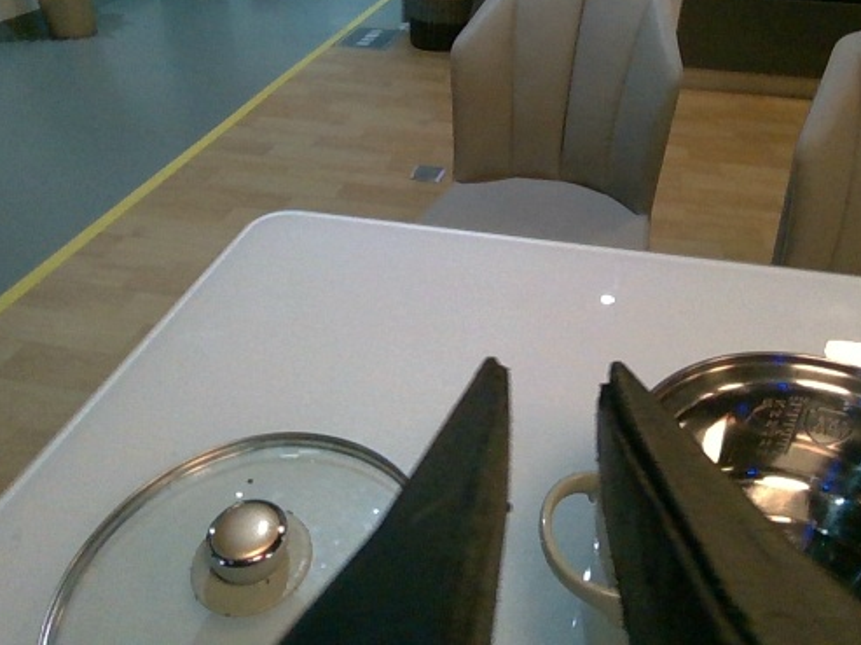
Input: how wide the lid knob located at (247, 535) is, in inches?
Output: About 1.7 inches.
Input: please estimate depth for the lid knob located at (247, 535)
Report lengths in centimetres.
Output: Approximately 39.2 centimetres.
